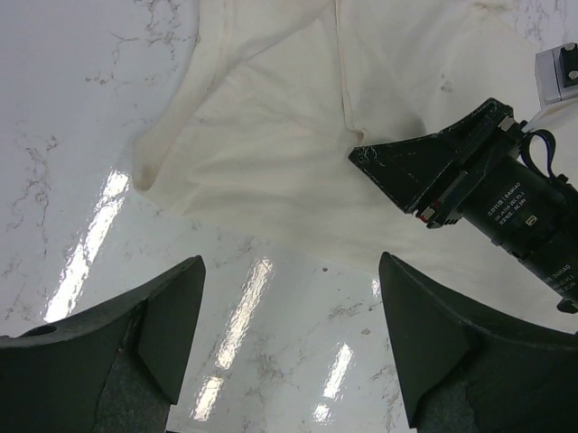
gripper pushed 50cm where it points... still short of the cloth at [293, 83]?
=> no
